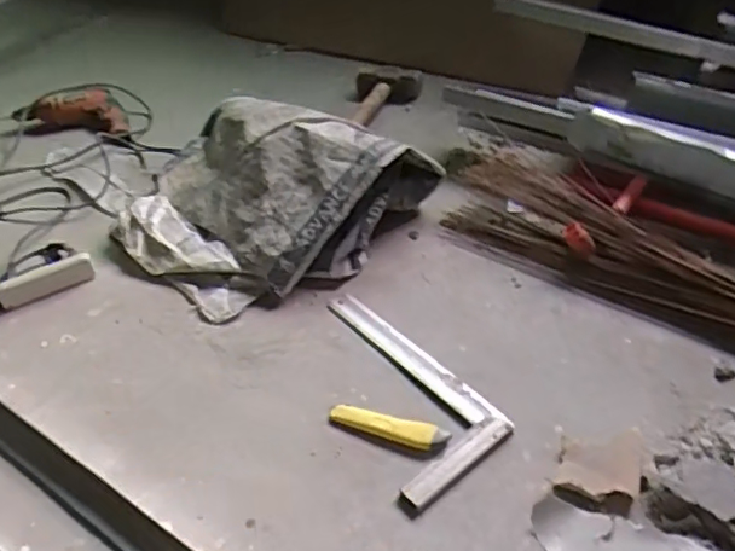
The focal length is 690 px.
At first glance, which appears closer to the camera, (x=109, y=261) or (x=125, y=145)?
(x=109, y=261)

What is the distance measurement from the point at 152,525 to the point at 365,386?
0.298 meters

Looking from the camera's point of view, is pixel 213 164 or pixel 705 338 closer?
pixel 705 338

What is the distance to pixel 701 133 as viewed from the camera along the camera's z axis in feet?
3.292

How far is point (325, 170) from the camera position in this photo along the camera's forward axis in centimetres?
107.4

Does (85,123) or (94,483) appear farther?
(85,123)

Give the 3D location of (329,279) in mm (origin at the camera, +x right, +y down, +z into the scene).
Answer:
(-59, 7, 1063)

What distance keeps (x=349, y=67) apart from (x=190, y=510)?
3.549ft

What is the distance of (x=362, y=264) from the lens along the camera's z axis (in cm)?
107.8

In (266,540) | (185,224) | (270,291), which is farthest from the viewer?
(185,224)

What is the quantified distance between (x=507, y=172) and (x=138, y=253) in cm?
62.5

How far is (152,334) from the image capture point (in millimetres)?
1032

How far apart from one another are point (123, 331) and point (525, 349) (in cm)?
59.0

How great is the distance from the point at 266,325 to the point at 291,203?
199 mm

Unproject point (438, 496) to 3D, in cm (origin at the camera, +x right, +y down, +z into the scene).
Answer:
(8.0, 25.0, 77.3)

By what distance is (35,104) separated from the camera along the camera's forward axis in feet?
4.942

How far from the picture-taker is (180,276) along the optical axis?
1.094 meters

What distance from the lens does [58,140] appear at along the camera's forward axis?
1.476m

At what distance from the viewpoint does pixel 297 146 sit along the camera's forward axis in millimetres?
1124

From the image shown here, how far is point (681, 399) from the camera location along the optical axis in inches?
33.00

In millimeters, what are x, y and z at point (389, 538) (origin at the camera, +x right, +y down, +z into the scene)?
(25, 287, 748)

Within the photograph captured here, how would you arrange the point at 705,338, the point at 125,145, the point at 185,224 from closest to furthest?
the point at 705,338 → the point at 185,224 → the point at 125,145

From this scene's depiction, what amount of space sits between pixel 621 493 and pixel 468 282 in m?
0.389
